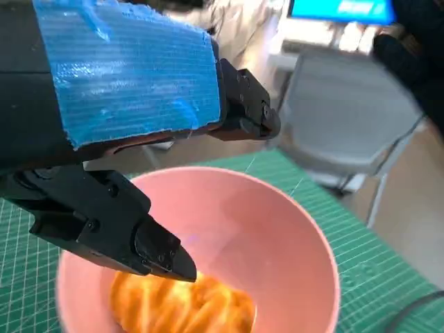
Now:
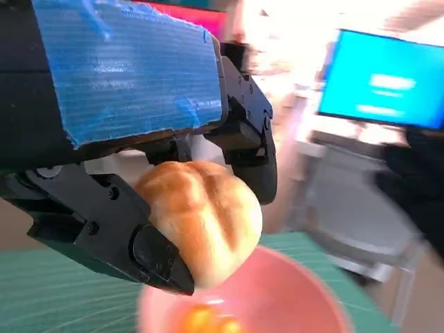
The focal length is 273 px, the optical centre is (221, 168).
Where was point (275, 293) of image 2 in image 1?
[250, 213]
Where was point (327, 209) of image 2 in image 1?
[303, 125]
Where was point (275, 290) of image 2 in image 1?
[249, 210]
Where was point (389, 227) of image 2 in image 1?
[365, 137]
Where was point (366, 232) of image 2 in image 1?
[343, 144]
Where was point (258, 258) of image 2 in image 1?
[228, 177]
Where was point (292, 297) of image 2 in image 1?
[269, 215]
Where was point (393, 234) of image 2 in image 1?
[369, 143]
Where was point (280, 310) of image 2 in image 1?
[257, 230]
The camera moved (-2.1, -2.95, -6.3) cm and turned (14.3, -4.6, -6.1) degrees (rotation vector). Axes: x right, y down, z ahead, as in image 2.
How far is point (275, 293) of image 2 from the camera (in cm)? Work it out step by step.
Match in image 1: (250, 213)
Lens distortion: small
With the camera's turn undone = (250, 213) rotated by (-14.3, 4.6, 6.1) degrees = (266, 293)
Parallax in x = 266 − 275 = -9 px, too small to triangulate
Depth ≈ 32.4 cm
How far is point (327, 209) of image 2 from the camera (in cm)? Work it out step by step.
Match in image 1: (303, 125)
Lens distortion: small
With the camera's turn undone = (303, 125) rotated by (-14.3, 4.6, 6.1) degrees = (328, 204)
Parallax in y = 204 − 209 = -5 px, too small to triangulate
Depth ≈ 103.9 cm
